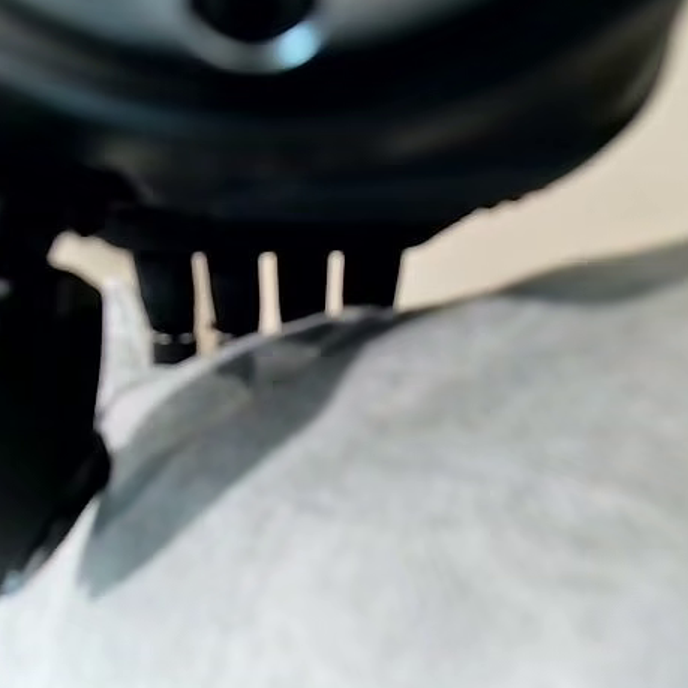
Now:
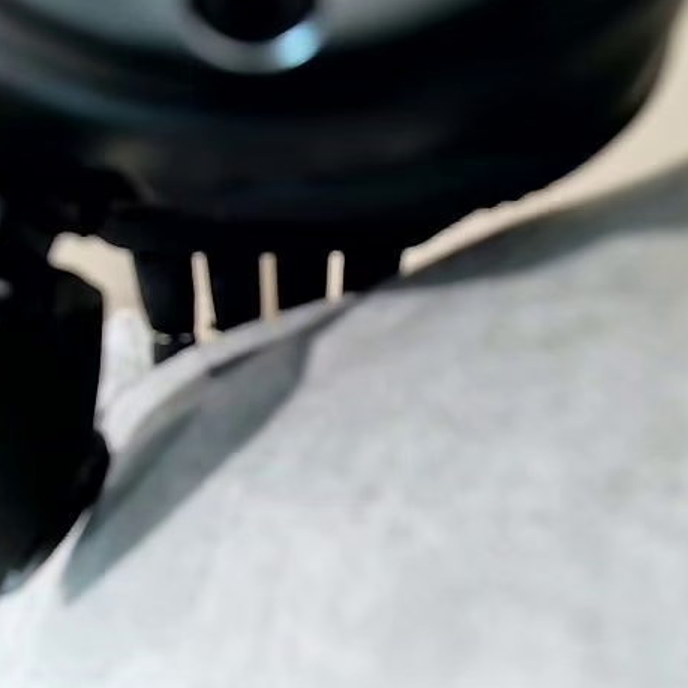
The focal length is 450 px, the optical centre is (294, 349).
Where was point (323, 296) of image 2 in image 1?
on the gripper
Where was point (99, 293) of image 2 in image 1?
on the gripper
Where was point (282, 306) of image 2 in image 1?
on the gripper
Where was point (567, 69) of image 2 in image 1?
on the gripper
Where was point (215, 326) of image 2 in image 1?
on the gripper
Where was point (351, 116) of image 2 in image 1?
on the gripper
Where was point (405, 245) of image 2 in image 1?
on the gripper
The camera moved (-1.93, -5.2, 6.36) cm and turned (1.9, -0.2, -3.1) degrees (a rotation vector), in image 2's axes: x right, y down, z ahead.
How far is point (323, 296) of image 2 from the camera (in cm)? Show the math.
In image 1: it moves with the camera, so can't triangulate
Depth: about 11.2 cm
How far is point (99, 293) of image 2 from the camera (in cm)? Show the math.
In image 1: it moves with the camera, so can't triangulate
Depth: about 8.3 cm
